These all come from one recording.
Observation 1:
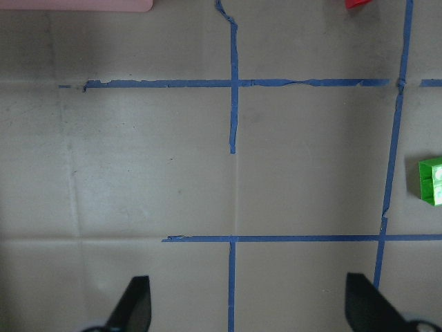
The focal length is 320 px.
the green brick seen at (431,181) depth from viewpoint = 462 millimeters
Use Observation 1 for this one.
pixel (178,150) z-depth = 476 millimeters
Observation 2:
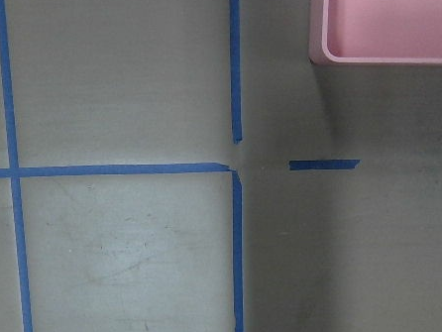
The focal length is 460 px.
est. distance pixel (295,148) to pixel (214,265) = 156 millimeters
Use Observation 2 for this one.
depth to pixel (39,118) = 486 millimeters
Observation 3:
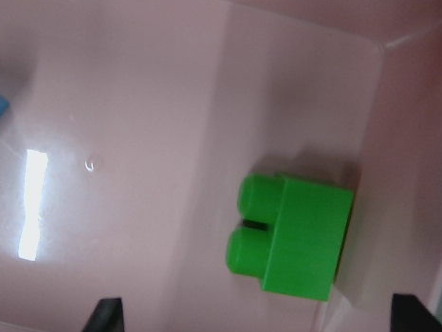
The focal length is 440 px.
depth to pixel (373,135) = 251 millimeters
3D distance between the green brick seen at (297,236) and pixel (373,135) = 74 millimeters
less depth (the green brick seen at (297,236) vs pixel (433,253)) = pixel (433,253)
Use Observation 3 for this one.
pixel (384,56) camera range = 256 millimeters
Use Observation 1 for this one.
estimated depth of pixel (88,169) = 482 millimeters
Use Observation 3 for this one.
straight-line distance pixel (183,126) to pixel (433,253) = 148 millimeters
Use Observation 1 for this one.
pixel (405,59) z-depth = 449 millimeters
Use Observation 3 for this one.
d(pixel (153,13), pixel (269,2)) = 67 millimeters
